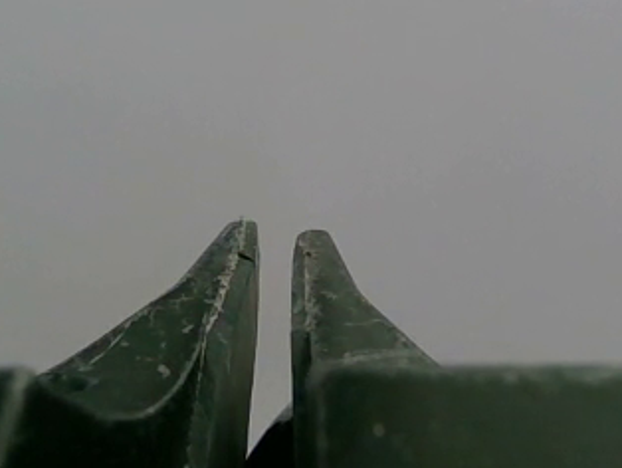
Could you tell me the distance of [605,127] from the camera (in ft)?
1.47

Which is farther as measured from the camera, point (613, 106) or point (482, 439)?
point (613, 106)

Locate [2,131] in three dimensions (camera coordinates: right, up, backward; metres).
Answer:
(-0.158, 0.053, -0.395)

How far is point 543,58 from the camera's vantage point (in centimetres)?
42.9

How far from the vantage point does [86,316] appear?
0.43m

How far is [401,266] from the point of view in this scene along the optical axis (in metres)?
0.46

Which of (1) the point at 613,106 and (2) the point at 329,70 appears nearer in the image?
(2) the point at 329,70

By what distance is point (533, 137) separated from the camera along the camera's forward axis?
0.44m

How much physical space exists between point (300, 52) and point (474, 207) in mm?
136

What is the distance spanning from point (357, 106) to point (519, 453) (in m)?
0.39

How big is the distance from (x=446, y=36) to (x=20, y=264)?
0.26 meters

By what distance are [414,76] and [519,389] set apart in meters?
0.40

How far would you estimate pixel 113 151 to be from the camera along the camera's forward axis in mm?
408

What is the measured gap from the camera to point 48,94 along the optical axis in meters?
0.39

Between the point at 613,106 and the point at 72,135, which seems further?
the point at 613,106

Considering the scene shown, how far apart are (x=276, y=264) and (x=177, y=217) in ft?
0.20

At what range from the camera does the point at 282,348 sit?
1.512ft

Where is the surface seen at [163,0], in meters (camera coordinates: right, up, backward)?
(-0.075, 0.119, -0.387)

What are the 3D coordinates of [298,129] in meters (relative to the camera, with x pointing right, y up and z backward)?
(-0.007, 0.057, -0.420)

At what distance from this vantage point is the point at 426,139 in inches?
17.06

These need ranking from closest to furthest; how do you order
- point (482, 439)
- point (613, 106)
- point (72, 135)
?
point (482, 439)
point (72, 135)
point (613, 106)

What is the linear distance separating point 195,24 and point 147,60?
31 mm

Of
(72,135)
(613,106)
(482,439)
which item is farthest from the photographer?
(613,106)
